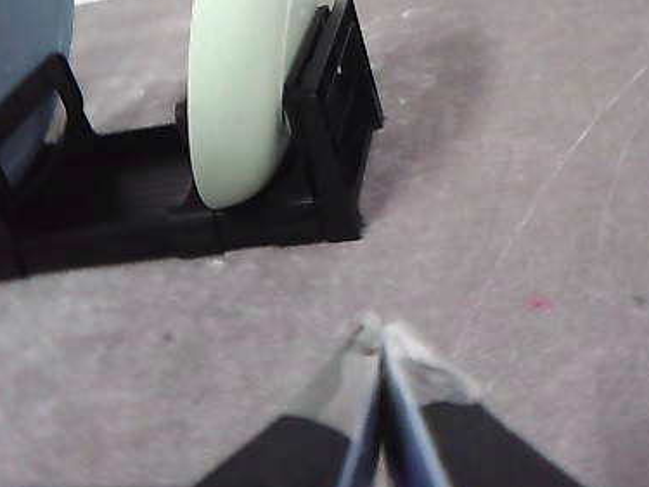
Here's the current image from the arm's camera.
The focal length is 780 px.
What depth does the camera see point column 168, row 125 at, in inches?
18.7 in

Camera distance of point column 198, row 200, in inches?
15.3 in

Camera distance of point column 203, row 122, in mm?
295 mm

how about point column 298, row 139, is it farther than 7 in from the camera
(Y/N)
Y

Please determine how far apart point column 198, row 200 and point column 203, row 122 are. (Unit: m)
0.097 m

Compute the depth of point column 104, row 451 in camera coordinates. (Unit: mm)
304 mm

